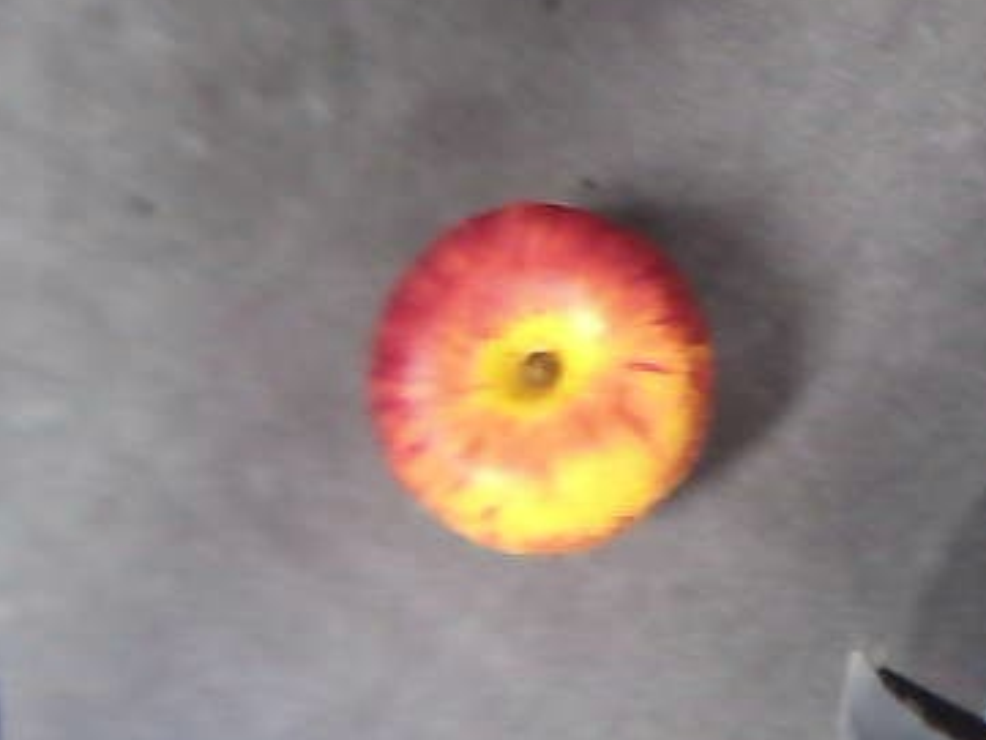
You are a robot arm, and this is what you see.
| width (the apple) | 6.8 cm |
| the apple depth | 24.0 cm |
